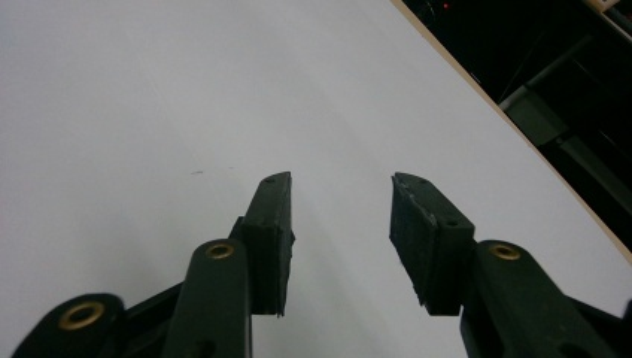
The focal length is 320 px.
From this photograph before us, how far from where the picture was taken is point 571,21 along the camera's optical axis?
3.694 ft

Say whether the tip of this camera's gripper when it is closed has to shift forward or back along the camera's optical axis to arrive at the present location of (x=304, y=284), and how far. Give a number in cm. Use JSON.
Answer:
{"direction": "forward", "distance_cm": 5.3}

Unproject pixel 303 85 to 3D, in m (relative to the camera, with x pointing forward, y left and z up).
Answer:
(0.258, 0.009, 0.075)

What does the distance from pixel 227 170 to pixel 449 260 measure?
0.136 m

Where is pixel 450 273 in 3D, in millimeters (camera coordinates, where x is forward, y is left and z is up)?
(77, -33, -22)

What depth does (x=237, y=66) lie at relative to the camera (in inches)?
9.28

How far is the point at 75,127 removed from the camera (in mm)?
158

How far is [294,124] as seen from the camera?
0.229m

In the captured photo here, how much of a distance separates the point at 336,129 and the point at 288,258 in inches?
6.69

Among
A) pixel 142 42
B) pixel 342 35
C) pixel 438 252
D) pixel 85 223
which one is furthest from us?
pixel 342 35

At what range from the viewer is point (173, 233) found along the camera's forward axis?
5.92 inches

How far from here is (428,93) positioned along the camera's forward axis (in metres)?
0.352

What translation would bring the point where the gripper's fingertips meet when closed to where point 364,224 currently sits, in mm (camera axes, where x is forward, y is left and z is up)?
(93, -23, -20)

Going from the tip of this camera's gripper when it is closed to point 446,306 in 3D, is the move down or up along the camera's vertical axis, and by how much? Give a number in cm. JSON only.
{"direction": "down", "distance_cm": 2.3}

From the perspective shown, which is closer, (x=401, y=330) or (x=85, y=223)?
(x=85, y=223)

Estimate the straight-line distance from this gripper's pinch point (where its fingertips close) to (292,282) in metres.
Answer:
0.070

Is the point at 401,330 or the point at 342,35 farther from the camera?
the point at 342,35

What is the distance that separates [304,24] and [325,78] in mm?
75

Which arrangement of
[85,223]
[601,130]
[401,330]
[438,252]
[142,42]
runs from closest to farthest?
[438,252], [85,223], [401,330], [142,42], [601,130]

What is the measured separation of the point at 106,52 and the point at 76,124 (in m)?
0.058

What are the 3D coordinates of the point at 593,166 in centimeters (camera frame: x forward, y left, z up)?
(102.2, -89.0, 4.3)

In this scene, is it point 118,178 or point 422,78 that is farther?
point 422,78

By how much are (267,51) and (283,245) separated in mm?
220

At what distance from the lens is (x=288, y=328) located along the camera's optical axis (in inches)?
5.88

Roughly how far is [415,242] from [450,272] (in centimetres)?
1.2

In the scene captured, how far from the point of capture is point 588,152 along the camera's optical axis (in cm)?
99.0

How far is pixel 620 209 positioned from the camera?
101.5cm
